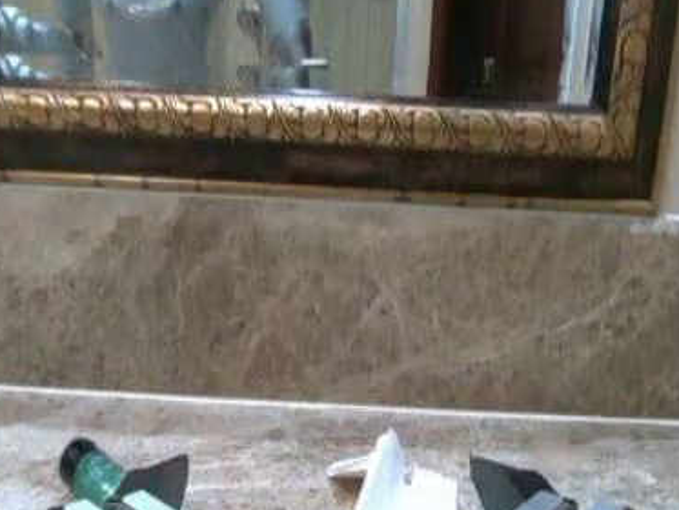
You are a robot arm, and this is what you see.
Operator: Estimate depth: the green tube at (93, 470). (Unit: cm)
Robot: ~32.6 centimeters.
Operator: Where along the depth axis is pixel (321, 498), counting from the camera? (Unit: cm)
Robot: ~36.5 centimeters.
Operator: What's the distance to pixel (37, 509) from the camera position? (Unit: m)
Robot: ~0.332 meters.
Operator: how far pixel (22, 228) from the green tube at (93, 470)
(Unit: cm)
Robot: ~17.7 centimeters.
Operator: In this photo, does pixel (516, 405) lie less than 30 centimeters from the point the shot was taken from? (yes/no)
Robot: No.
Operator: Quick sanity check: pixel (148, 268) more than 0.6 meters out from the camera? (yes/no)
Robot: No.
